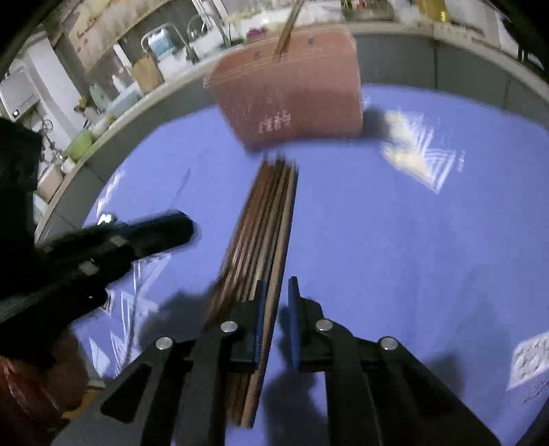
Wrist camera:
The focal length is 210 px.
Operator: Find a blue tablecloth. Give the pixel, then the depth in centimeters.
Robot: x=394, y=257, 13 cm
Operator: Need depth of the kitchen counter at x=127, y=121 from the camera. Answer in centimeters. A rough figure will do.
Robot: 69 cm
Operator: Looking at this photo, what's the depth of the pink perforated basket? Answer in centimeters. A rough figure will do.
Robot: 17 cm
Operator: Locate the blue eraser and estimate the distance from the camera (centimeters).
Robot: This photo doesn't show any blue eraser.
